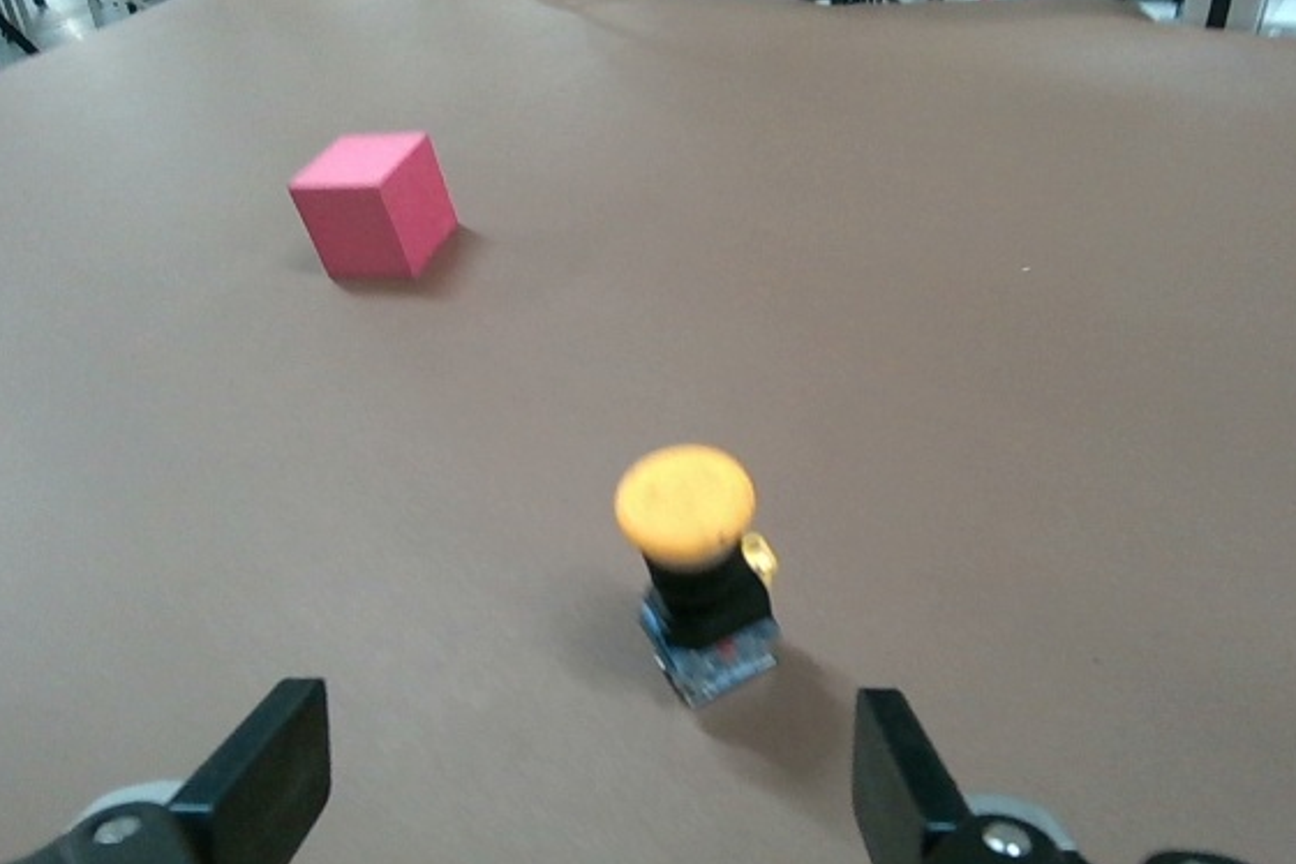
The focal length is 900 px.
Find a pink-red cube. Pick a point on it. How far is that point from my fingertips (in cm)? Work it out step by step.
Where the fingertips would meet: pixel (593, 736), depth ≈ 16.4 cm
Pink-red cube: pixel (373, 197), depth ≈ 47.0 cm
Forward = object depth − fingertip depth = 47.0 − 16.4 = 30.6 cm
Right of the fingertips ≈ -13.5 cm
Down from the fingertips ≈ -16.8 cm
Total distance = √(forward² + right² + down²) = √(30.6² + (-13.5)² + (-16.8)²) = 37.4 cm
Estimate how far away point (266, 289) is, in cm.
52.3
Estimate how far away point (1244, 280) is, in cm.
38.1
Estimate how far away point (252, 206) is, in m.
0.614
